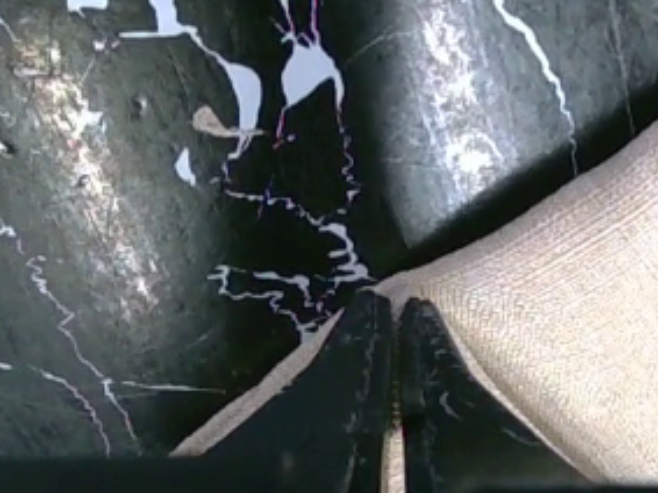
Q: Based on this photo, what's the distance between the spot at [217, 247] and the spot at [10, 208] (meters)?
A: 0.032 m
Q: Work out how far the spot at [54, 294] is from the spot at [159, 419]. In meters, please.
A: 0.030 m
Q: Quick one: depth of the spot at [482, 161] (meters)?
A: 0.147 m
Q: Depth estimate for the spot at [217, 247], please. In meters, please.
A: 0.151 m
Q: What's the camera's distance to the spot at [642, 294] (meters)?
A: 0.148 m
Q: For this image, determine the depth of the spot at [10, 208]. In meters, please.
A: 0.147 m
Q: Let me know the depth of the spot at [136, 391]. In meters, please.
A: 0.162 m
